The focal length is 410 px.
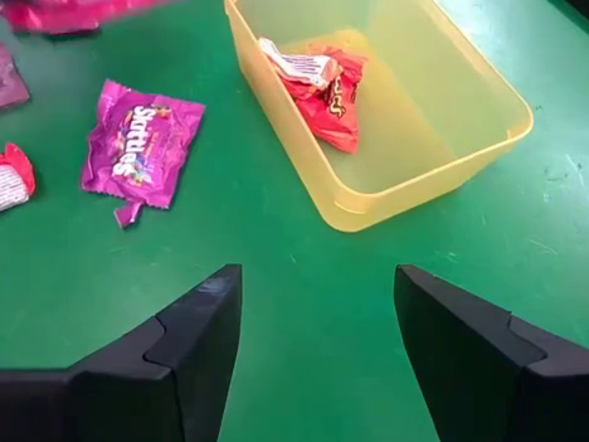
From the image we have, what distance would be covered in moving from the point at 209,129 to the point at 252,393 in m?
0.17

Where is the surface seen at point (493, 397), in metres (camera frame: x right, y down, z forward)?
(0.033, 0.029, 0.068)

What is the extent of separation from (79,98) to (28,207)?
8.8cm

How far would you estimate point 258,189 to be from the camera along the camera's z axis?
269 millimetres

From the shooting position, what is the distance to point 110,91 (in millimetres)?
277

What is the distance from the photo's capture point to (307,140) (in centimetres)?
21.7

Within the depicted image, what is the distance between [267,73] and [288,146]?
0.158ft

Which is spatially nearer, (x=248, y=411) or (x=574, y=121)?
(x=248, y=411)

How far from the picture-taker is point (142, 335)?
0.07m

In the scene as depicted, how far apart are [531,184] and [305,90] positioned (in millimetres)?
172

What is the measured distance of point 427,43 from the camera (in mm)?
280

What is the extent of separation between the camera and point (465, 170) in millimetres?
234

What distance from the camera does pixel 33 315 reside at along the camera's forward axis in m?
0.23

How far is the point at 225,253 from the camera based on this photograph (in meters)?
0.25

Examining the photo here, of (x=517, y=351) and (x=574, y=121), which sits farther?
(x=574, y=121)

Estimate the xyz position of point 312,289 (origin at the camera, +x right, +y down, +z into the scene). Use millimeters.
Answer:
(11, 40, 243)

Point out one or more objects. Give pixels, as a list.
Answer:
- yellow-green bin (442, 156)

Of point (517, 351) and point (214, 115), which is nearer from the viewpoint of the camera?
point (517, 351)
